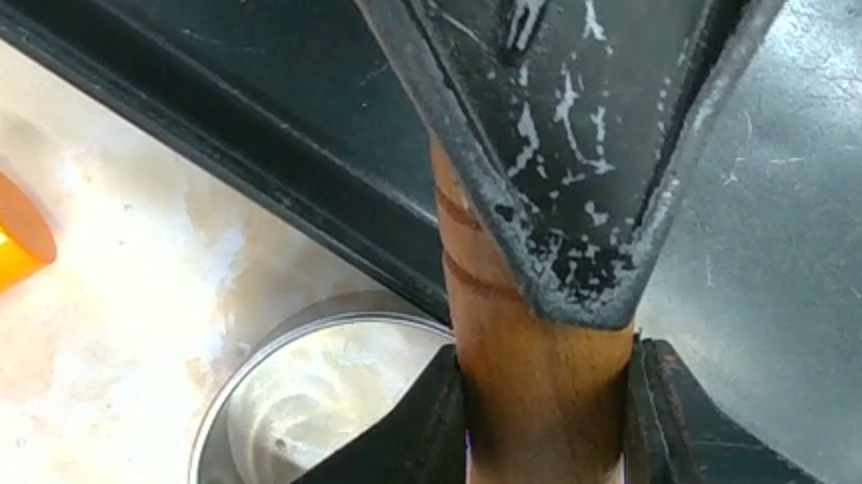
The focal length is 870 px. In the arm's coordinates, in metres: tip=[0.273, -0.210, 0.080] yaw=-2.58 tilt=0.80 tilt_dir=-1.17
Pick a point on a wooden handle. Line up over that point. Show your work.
Wooden handle: at (543, 369)
Where the gripper would land: (560, 362)
Gap right in the image ≈ -0.007 m
Gap up in the image ≈ 0.006 m
Image right, in the arm's axes = (cos(yaw), sin(yaw)) = (cos(-2.58), sin(-2.58)) = (-0.846, -0.533)
Image up, in the arm's axes = (-sin(yaw), cos(yaw)) = (0.533, -0.846)
Move = gap right × image right + gap up × image up = -0.007 × (-0.846, -0.533) + 0.006 × (0.533, -0.846) = (0.009, -0.001) m
New position = tip + move = (0.273, -0.210) + (0.009, -0.001) = (0.282, -0.211) m
Length of the move = √(0.009² + (-0.001)²) = 0.009 m
Lined up before the move (within 0.02 m)? 0.009 < 0.02, so yes
